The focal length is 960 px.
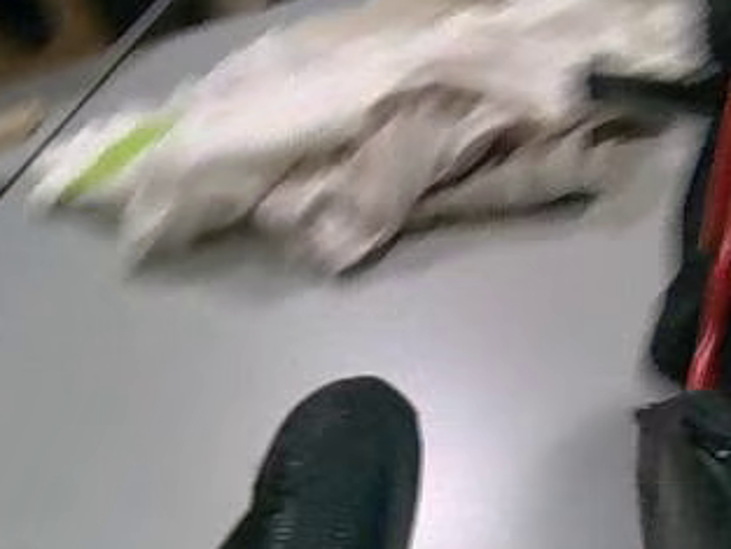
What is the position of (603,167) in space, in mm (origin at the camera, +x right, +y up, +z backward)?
(144, 63, -569)

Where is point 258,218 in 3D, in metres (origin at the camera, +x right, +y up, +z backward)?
(-0.075, 0.037, -0.683)

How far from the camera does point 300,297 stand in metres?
0.580

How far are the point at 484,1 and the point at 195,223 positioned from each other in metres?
0.323

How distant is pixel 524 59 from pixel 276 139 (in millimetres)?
160

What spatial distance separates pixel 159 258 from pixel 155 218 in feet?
0.128

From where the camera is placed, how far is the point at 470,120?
565mm

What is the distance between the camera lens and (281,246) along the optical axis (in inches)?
25.14

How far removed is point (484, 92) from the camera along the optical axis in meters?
0.562

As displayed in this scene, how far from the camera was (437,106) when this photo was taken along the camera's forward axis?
57.6 cm

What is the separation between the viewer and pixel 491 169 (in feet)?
1.851

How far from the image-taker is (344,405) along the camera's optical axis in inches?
3.61

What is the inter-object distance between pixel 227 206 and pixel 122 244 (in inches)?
5.44

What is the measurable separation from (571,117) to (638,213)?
69 millimetres

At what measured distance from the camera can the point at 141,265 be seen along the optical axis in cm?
69.1

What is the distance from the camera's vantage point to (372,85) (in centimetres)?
59.7

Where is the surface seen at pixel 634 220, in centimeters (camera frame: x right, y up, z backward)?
(14.9, 2.8, -51.8)
